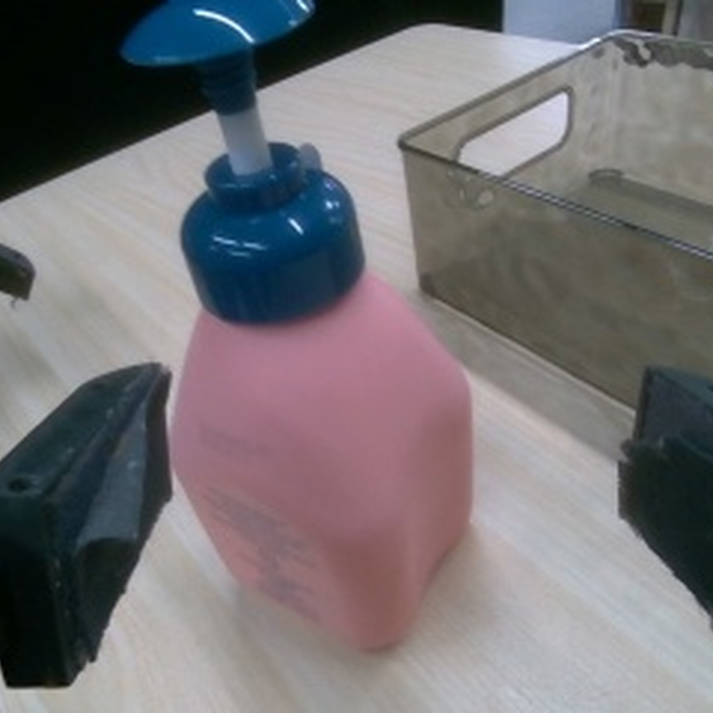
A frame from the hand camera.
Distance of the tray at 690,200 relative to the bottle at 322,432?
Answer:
~28.9cm
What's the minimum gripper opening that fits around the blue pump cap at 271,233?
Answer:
~3.5cm
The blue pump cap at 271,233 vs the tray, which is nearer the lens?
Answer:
the blue pump cap
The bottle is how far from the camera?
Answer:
~14.1cm
